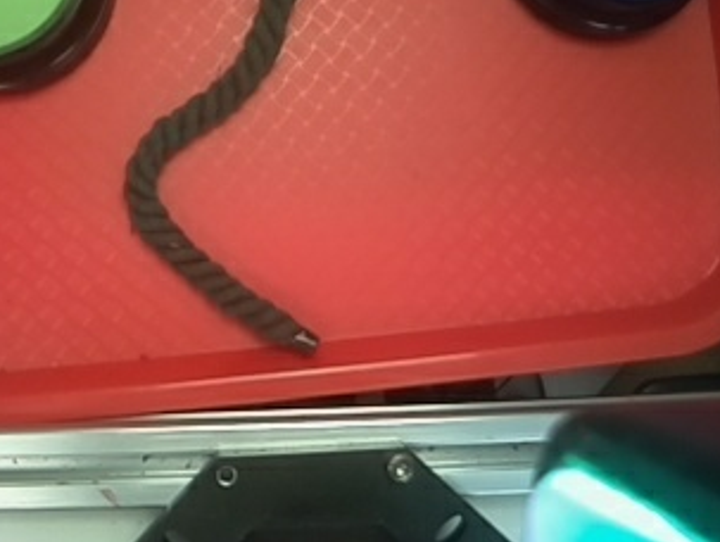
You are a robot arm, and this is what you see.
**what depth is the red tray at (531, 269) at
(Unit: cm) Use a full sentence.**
Looking through the camera, the red tray at (531, 269) is about 31 cm away.

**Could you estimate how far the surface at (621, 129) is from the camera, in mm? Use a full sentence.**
From the viewpoint of this photo, the surface at (621, 129) is 321 mm away.

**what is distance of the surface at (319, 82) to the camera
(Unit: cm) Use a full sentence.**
The surface at (319, 82) sits 30 cm from the camera.

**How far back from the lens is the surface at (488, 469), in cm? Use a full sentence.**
The surface at (488, 469) lies at roughly 30 cm from the camera.

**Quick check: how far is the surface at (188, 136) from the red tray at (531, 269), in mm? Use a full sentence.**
Measured in 3D, the distance from the surface at (188, 136) to the red tray at (531, 269) is 141 mm.

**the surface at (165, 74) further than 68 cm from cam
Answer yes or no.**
no

